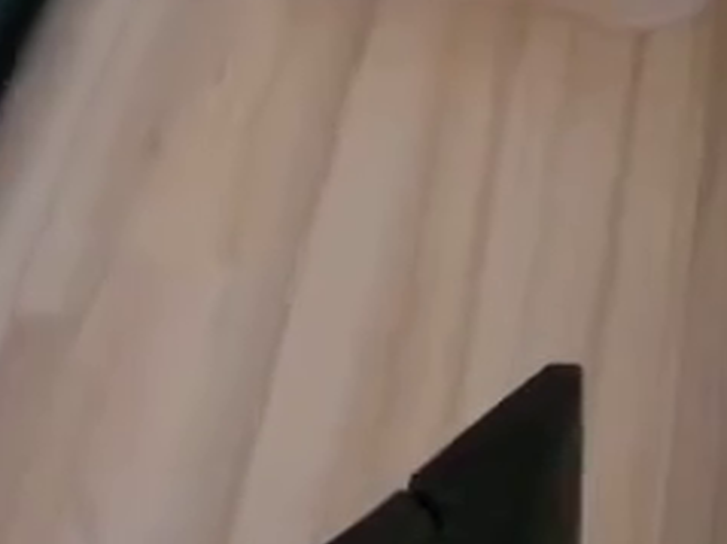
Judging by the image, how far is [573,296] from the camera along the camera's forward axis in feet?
0.884

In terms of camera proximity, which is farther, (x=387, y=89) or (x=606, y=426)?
(x=387, y=89)

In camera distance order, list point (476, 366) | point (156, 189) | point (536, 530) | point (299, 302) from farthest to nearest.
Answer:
point (156, 189) > point (299, 302) > point (476, 366) > point (536, 530)

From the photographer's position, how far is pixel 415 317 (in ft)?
0.932

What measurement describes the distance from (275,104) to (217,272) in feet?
0.195

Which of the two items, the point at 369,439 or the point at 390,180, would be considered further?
the point at 390,180

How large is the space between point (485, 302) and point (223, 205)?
0.306 feet

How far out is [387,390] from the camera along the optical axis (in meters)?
0.278

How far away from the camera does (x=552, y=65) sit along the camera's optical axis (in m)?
0.304

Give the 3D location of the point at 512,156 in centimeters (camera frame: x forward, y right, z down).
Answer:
(29.5, 4.5, -3.5)

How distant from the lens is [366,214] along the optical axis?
304mm

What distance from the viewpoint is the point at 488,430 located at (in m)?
0.086

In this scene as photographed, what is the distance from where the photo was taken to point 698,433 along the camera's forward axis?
0.793ft

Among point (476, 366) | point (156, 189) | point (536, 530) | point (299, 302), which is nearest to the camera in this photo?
point (536, 530)

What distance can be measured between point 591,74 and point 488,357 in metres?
0.096

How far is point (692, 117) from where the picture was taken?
0.916 ft

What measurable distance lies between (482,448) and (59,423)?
0.247 meters

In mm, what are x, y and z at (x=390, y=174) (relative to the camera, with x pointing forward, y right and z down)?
(308, 9, -30)

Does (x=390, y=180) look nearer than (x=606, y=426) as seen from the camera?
No

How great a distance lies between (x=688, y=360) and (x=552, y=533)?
18.2cm

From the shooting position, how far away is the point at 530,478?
77 mm

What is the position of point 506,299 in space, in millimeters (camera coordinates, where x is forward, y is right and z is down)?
(276, 40, 8)

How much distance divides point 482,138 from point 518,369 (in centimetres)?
7.6
